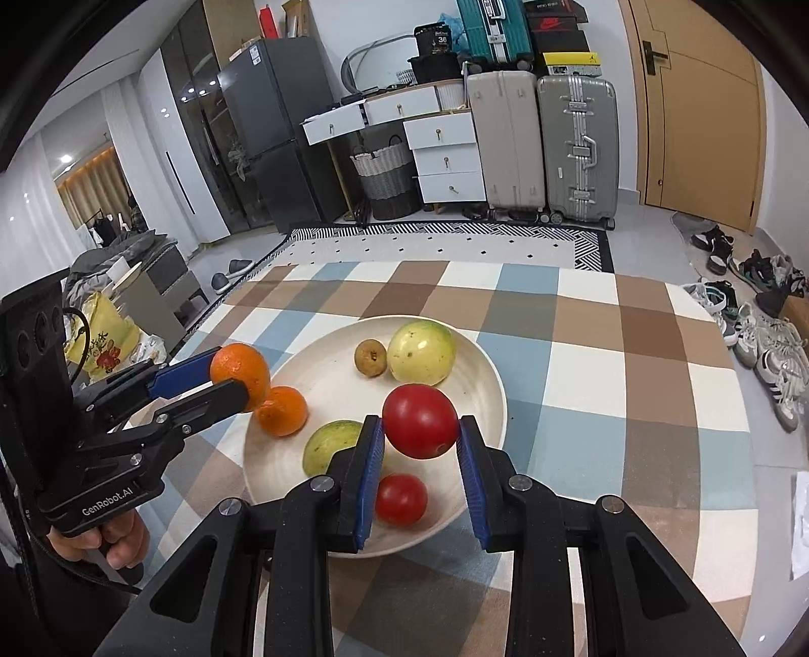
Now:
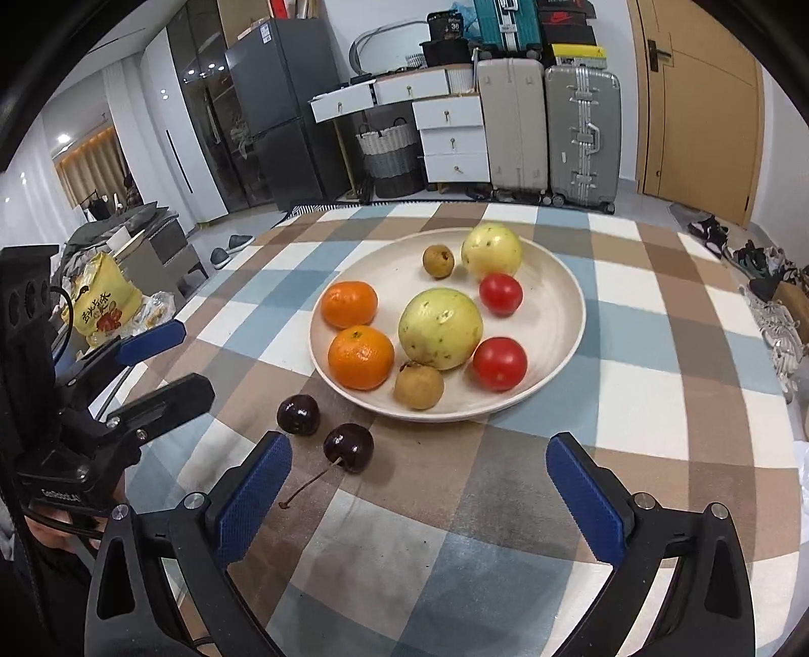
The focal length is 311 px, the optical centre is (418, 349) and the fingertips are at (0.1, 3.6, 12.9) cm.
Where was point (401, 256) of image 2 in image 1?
[337, 350]
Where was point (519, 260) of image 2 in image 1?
[448, 366]
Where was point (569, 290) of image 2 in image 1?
[495, 401]
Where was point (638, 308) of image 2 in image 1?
[589, 411]
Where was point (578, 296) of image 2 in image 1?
[501, 410]
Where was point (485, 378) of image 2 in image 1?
[382, 517]
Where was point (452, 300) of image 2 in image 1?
[350, 437]
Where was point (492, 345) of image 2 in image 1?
[390, 484]
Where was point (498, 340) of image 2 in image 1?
[397, 479]
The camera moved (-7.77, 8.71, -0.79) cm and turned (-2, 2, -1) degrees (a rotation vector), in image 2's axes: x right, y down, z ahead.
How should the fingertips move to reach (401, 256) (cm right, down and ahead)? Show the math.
Same point in image 1: (337, 350)
Lens distortion: small
Without the rotation = (337, 350) rotated by (2, -2, 1) degrees = (325, 338)
Disparity in y = 338 - 256 = 82 px
Pixels from centre = 338 - 349 = -11 px
Depth = (focal length * move down - pixels from centre * move ahead) / disparity = (311 * 8.71 - (-11) * (-0.79)) / 82 = (2708.81 - 8.69) / 82 = 2700.12 / 82 = 32.9 cm
Right of the camera: about -1.8 cm
Down from the camera: about -10.1 cm
Offset = (right, down, depth) - fingertips = (-1.8, -10.1, 32.9) - (0.1, 3.6, 12.9) = (-1.9, -13.7, 20.0) cm
Between the fingers? no
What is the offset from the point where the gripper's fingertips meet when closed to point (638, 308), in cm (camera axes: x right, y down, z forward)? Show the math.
Same point in image 1: (589, 411)
Lens distortion: too large to triangulate
Estimated depth: about 24.4 cm
Right of the camera: about 21.4 cm
Down from the camera: about -4.0 cm
Offset = (right, down, depth) - fingertips = (21.4, -4.0, 24.4) - (0.1, 3.6, 12.9) = (21.3, -7.6, 11.5) cm
Between the fingers? no
